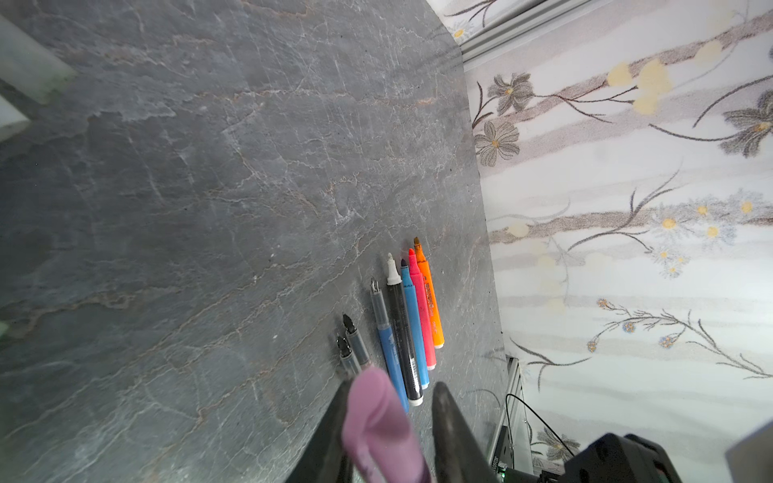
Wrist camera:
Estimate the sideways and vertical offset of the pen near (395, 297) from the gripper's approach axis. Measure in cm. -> right 0.3, down 6.4
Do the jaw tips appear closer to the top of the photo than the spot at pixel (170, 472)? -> yes
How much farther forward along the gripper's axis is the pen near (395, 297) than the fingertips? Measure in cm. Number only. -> 13.0
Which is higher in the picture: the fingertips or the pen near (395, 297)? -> the pen near (395, 297)
